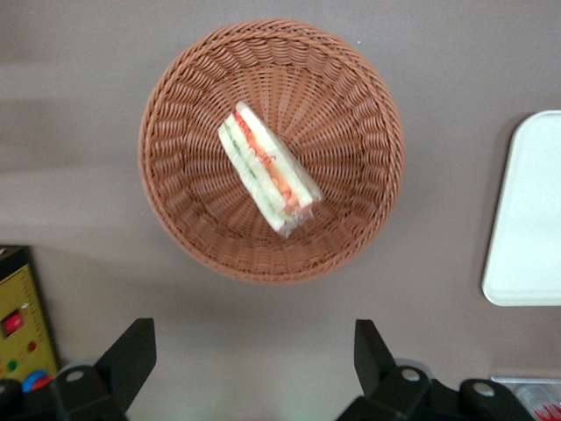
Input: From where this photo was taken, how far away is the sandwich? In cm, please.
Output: 33.2 centimeters
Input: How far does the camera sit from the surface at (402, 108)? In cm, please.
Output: 40.2 centimeters
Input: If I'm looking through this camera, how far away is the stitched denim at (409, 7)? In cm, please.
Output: I can't spot any stitched denim.
